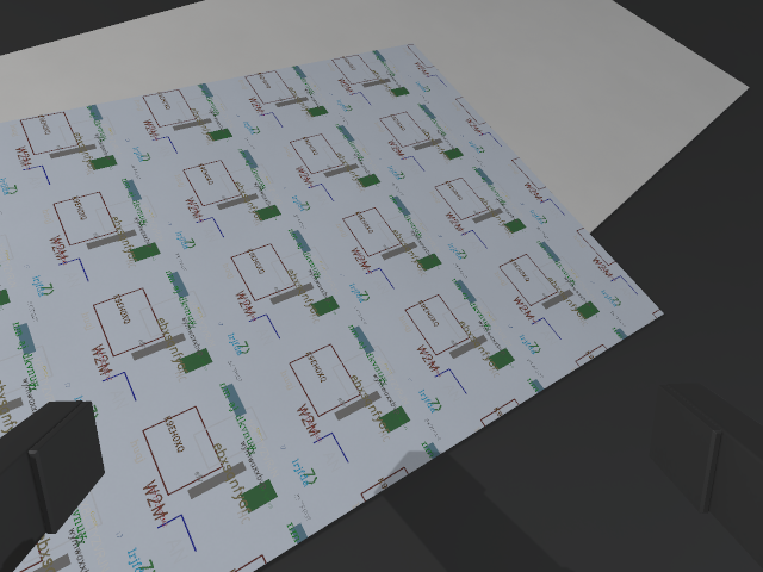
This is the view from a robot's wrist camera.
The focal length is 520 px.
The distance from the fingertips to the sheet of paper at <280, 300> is 111 mm.
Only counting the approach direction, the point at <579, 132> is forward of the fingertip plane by 220 mm.
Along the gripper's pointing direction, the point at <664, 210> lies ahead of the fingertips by 188 mm.
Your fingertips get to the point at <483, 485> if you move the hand 37 mm right, 62 mm down and 66 mm forward.
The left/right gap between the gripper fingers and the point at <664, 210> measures 157 mm right.
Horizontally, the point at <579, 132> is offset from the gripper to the right.
